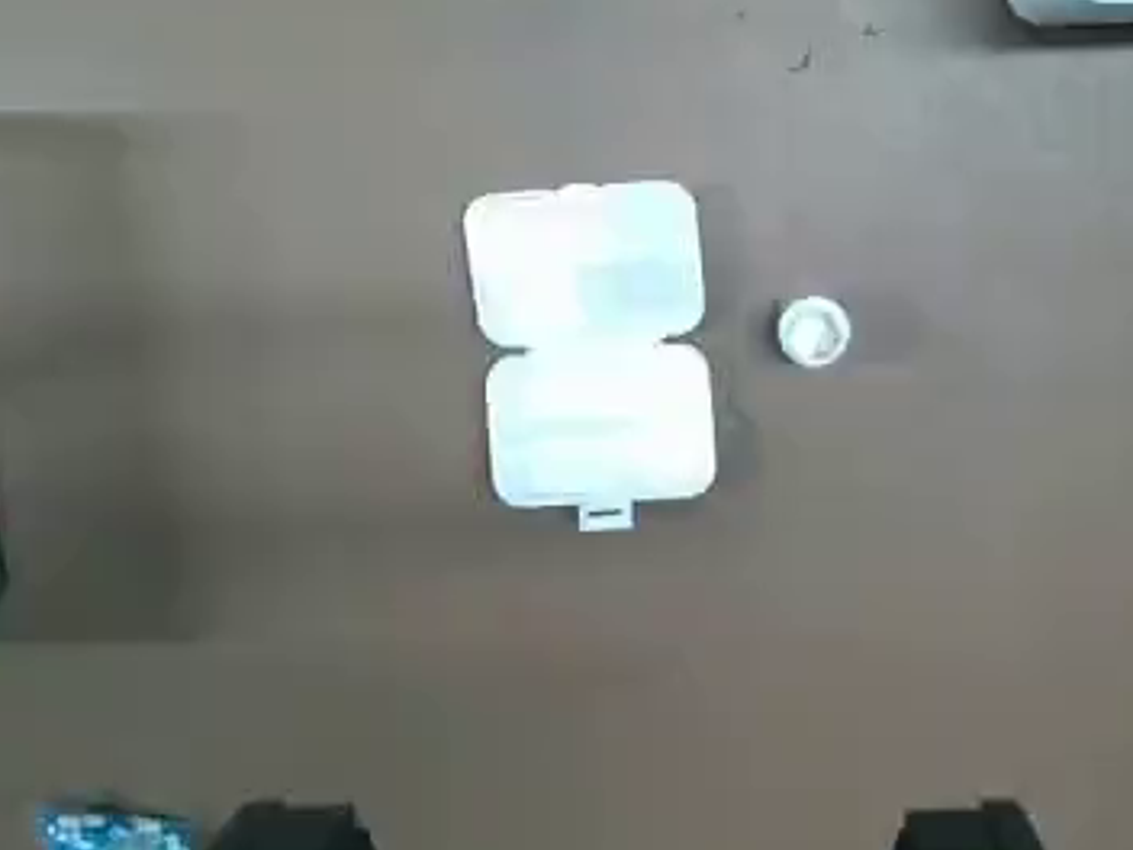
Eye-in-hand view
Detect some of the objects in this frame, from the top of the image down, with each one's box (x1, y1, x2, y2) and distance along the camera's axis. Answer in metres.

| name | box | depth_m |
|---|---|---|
| white open box | [464, 180, 718, 531] | 0.616 |
| white bottle cap | [776, 296, 853, 370] | 0.581 |

